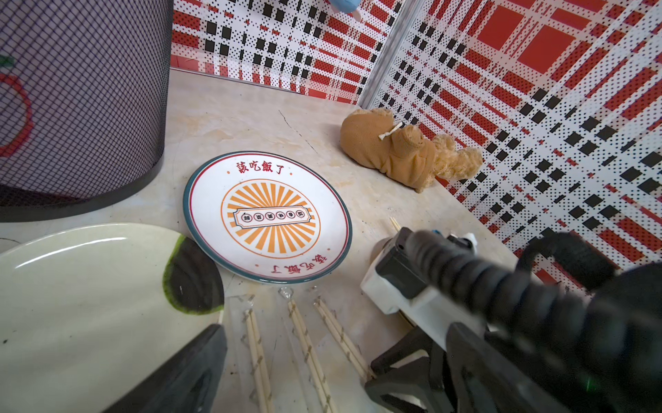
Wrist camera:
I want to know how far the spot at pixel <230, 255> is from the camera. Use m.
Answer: approximately 0.227 m
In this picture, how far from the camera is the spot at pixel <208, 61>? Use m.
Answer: approximately 0.524 m
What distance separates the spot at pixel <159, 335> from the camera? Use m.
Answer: approximately 0.171 m
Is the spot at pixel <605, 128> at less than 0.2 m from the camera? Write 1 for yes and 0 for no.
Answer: 0
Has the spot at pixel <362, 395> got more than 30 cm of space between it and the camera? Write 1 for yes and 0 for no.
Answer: 0
